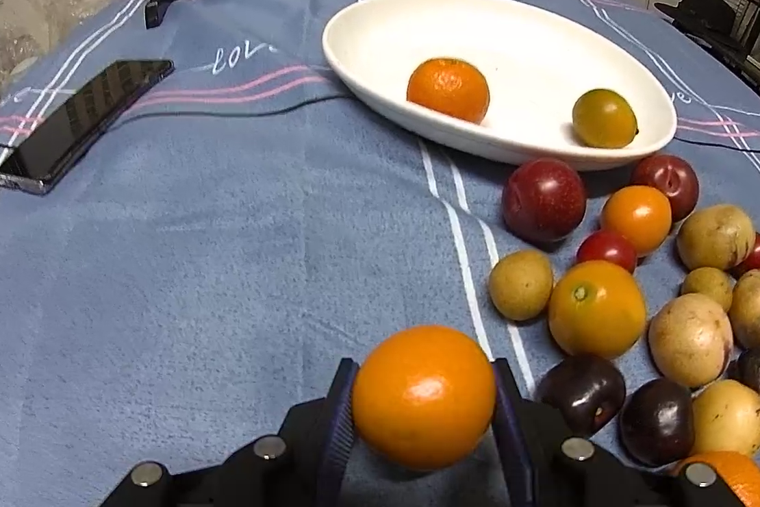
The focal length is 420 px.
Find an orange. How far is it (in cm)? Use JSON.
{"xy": [424, 397], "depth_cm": 9.3}
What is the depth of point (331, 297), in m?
0.158
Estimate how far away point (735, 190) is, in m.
0.251
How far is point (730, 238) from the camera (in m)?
0.165
